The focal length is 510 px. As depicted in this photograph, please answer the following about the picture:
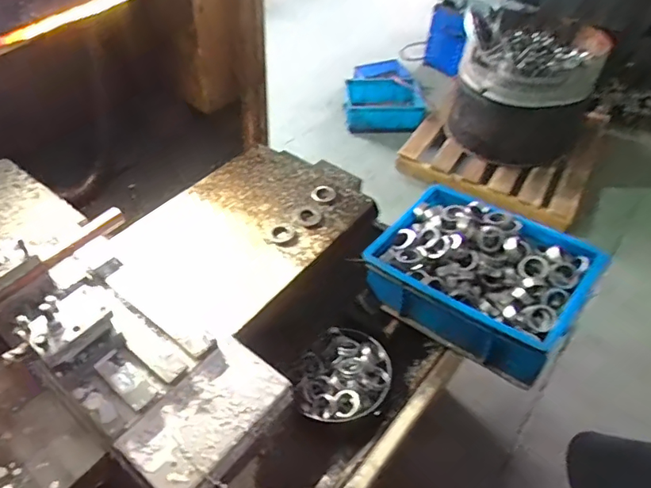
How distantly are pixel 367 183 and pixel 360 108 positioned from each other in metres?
0.40

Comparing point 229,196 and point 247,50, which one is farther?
point 247,50

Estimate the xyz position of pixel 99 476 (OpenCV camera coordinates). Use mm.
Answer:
(-457, 470, 994)

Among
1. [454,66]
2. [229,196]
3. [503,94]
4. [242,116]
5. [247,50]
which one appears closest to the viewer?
[229,196]

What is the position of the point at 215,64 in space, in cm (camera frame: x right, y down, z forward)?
(-24.9, -40.4, 112.5)

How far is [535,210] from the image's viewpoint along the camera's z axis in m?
2.18

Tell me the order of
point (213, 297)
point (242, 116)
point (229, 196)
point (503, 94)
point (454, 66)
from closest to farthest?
1. point (213, 297)
2. point (229, 196)
3. point (242, 116)
4. point (503, 94)
5. point (454, 66)

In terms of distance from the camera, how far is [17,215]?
0.82 metres

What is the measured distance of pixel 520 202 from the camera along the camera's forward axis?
7.110ft

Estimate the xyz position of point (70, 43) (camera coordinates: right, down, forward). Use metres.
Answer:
(-0.596, -0.470, 1.148)

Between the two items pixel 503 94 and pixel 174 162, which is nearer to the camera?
pixel 174 162

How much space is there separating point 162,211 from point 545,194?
1.65 metres

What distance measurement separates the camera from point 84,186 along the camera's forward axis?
126.1cm

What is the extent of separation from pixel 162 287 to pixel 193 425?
1.090 feet

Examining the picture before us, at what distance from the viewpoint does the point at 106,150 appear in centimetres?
127.2

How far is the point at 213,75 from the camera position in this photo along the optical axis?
114.0 centimetres

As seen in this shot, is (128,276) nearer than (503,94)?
Yes

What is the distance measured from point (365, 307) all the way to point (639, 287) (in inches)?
47.26

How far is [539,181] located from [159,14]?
1589 mm

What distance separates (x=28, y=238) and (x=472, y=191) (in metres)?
1.79

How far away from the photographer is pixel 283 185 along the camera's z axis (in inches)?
40.88

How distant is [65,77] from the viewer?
3.835ft

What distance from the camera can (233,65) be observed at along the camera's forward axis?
114.0 cm
